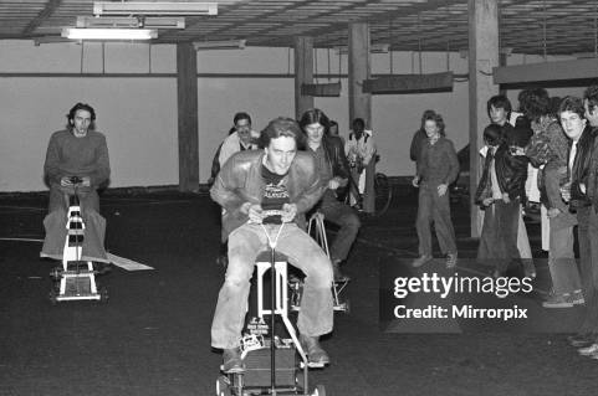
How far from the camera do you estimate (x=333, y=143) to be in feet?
36.4

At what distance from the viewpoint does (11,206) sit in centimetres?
2531

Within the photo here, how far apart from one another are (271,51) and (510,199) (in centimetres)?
2051

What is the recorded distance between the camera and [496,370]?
789 centimetres

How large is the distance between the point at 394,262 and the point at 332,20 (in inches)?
356

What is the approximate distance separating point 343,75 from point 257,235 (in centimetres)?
2496

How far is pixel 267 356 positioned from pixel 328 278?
0.67 metres

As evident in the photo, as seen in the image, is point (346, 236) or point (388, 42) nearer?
point (346, 236)

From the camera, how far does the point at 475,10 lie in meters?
17.2

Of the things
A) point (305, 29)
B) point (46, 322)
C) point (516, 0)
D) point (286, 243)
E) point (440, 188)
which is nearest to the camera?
point (286, 243)

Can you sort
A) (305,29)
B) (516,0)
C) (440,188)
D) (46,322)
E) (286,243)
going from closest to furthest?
(286,243) < (46,322) < (440,188) < (516,0) < (305,29)

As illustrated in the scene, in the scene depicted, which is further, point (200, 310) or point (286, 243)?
point (200, 310)

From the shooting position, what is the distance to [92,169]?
39.5 feet

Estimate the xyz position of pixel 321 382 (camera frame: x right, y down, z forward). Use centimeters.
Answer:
(14, 114, 759)

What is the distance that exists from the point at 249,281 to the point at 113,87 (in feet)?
75.9

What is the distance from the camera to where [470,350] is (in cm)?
860

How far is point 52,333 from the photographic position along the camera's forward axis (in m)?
9.49

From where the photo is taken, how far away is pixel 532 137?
34.4 ft

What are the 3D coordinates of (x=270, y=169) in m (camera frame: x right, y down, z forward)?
(-0.17, -0.17, 7.52)

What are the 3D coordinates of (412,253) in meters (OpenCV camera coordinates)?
(1.38, 0.68, 15.04)

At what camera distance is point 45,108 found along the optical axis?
95.9 ft

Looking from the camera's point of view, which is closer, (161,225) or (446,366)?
(446,366)

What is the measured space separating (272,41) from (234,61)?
8.71ft
